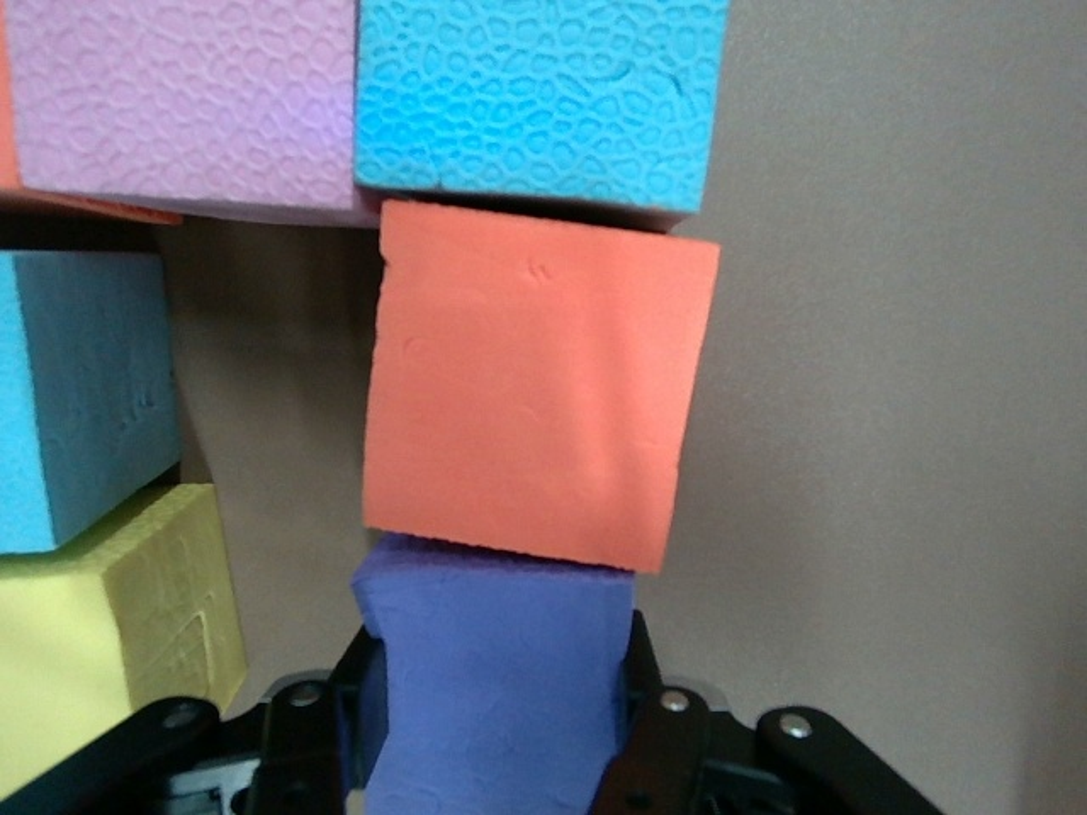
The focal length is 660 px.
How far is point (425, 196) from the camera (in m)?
0.113
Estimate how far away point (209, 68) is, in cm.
10.6
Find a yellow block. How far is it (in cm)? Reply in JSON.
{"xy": [112, 637], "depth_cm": 13.6}
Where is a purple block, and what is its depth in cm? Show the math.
Pixel: (493, 680)
Opposite edges: (388, 674), (620, 674)
Apparent size = 620 - 388 = 232 px
Real size ≈ 4.9 cm
Depth = focal length * real size / apparent size = 660 * 4.9 / 232 = 13.9 cm
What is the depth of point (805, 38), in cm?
15.2
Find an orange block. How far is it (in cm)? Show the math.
Pixel: (535, 399)
Opposite edges: (505, 549), (552, 222)
Apparent size = sqrt((552 - 505)^2 + (549 - 222)^2) = 330 px
Real size ≈ 6.0 cm
Depth = focal length * real size / apparent size = 660 * 6.0 / 330 = 12.0 cm
